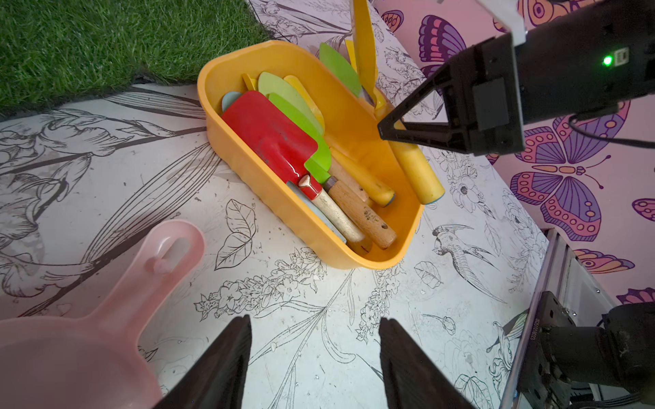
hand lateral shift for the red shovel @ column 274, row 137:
left 40 mm
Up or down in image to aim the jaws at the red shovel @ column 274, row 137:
up
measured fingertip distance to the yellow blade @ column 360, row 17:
232 mm
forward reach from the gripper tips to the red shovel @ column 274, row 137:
156 mm
